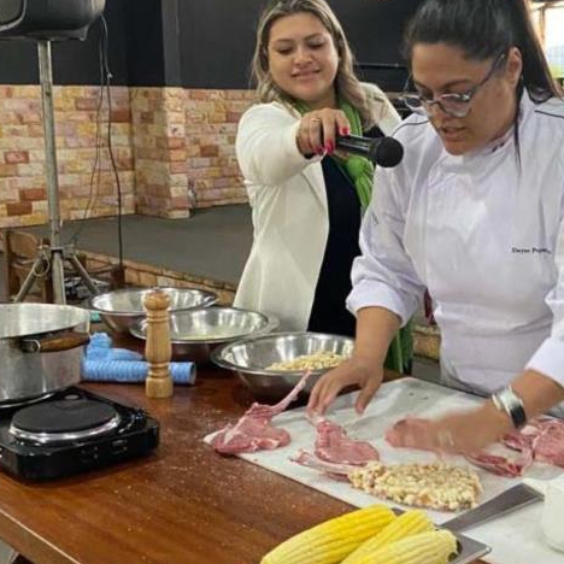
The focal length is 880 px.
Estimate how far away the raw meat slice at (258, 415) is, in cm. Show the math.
Edges: (203, 440), (310, 377)
Actual span ≈ 19.0 cm
Apparent span = √((310 - 203)² + (440 - 377)²) = 124 px
Distance = focal length × actual span / apparent span = 880 × 19.0 / 124 = 134.8 cm
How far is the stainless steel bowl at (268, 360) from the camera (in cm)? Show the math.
Edges: (213, 360), (349, 353)
Actual span ≈ 27.1 cm
Apparent span = √((349 - 213)² + (360 - 353)²) = 136 px
Distance = focal length × actual span / apparent span = 880 × 27.1 / 136 = 175.4 cm
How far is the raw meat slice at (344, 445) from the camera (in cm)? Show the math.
Edges: (314, 426), (378, 460)
Actual span ≈ 10.5 cm
Apparent span = √((378 - 314)² + (460 - 426)²) = 72 px
Distance = focal length × actual span / apparent span = 880 × 10.5 / 72 = 128.3 cm
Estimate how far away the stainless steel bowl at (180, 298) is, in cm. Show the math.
Edges: (104, 322), (209, 291)
Actual span ≈ 26.0 cm
Apparent span = √((209 - 104)² + (322 - 291)²) = 109 px
Distance = focal length × actual span / apparent span = 880 × 26.0 / 109 = 209.9 cm
